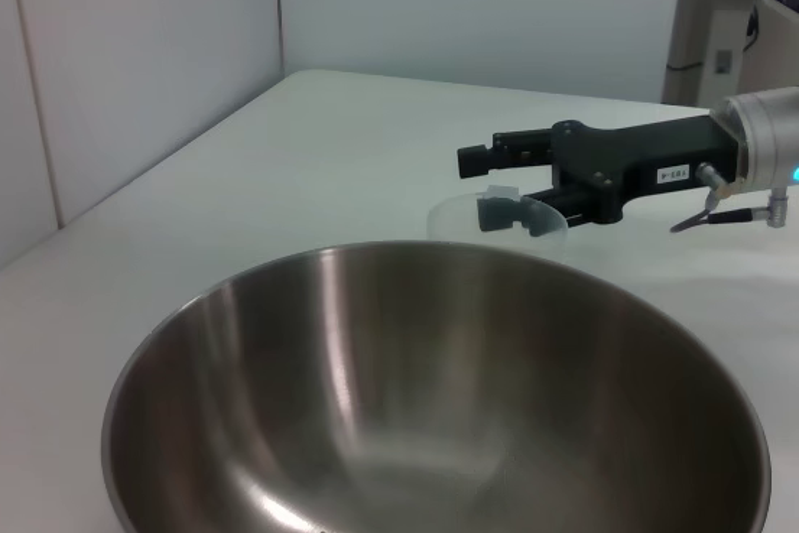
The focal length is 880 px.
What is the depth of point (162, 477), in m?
0.322
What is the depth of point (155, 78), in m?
0.709
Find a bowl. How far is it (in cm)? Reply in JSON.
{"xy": [438, 408], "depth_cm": 40.5}
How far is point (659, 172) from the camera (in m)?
0.485
